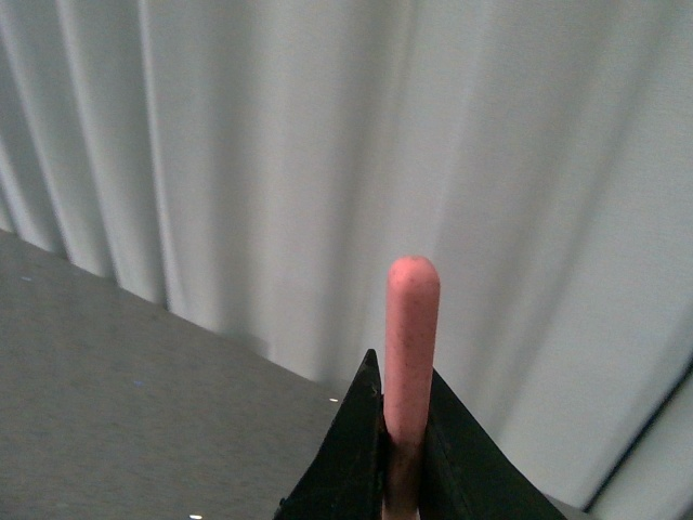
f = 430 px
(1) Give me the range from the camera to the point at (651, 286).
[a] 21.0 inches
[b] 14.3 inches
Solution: b
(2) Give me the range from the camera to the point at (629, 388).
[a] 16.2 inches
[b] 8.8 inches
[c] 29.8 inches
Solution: a
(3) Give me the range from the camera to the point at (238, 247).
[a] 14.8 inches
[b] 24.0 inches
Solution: b
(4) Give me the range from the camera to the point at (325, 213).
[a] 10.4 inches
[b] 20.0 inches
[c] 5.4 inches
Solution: b
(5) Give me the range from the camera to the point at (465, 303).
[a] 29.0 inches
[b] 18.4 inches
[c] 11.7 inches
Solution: b
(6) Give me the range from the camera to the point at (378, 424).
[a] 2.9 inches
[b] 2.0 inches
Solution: a
